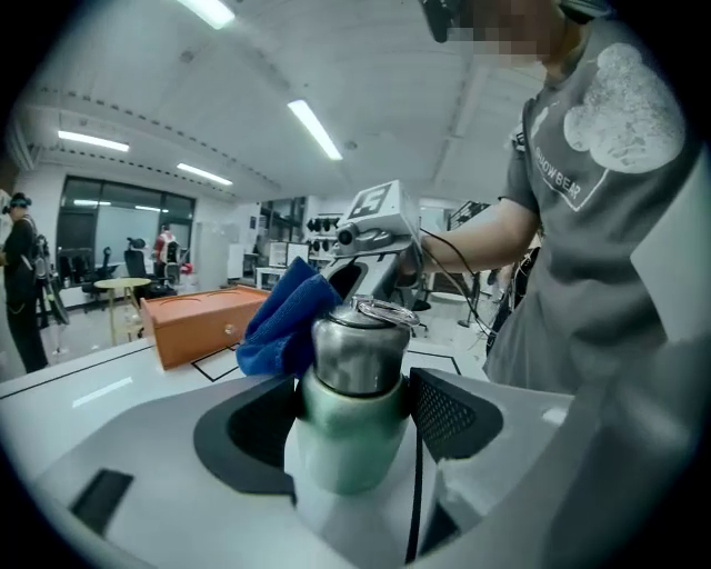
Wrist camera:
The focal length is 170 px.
Roughly how far is the surface at (214,369) from the surface at (410,156) in the actual scene? [cm] No need to be exact. Write numbers in words.
Answer:
three hundred thirty-eight centimetres
farther from camera: the surface at (223,151) or the surface at (214,369)?
Answer:
the surface at (223,151)
Depth estimate for the surface at (340,182), please. [cm] No need to be exact. Write numbers in words.
Answer:
three hundred sixty-one centimetres
Is the surface at (381,419) nearer the camera than the surface at (356,232) is?
Answer:
yes
